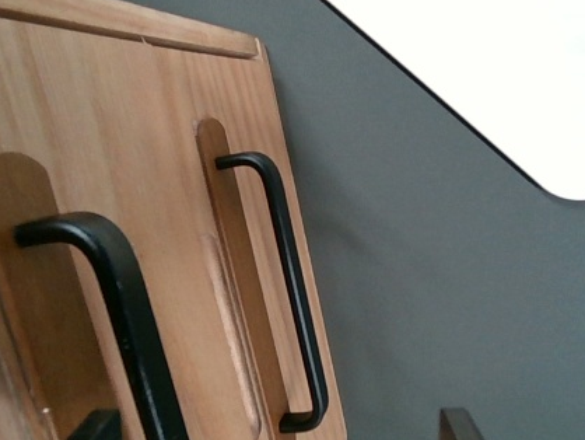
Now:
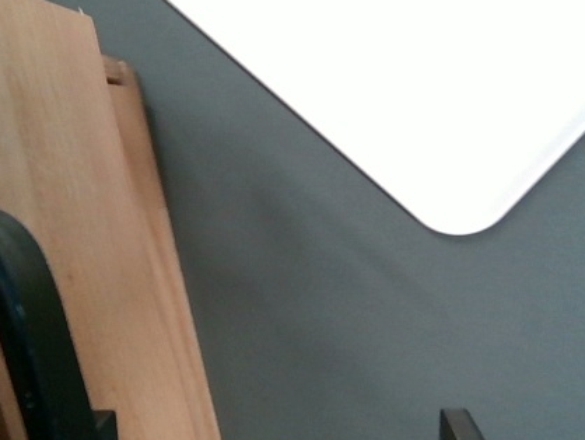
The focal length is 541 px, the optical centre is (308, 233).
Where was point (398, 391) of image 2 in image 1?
[507, 344]
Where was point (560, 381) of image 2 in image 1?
out of view
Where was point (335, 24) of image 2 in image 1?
out of view
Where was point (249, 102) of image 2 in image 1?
[377, 74]
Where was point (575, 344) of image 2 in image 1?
out of view
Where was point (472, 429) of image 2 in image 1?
on the gripper
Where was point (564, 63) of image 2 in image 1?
out of view
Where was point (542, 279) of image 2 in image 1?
out of view
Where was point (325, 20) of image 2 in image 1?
out of view
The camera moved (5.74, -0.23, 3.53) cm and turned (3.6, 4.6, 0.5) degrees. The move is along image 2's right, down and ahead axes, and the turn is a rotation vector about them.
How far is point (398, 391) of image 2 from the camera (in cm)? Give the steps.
Match in image 1: (507, 344)
Lens distortion: small
With the camera's turn undone = (507, 344) rotated by (-3.6, -4.6, -0.5) degrees = (463, 375)
Disparity in x = 463 - 398 = 65 px
Pixels from centre = 463 - 308 = 155 px
Depth = (focal length × move right - pixels from centre × move ahead) / disparity = (541 × 5.74 - 155 × 3.53) / 65 = (3105.34 - 547.15) / 65 = 2558.19 / 65 = 39.4 cm
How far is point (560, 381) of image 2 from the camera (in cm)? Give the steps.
Match in image 1: out of view, so can't triangulate
Depth ≈ 35.8 cm
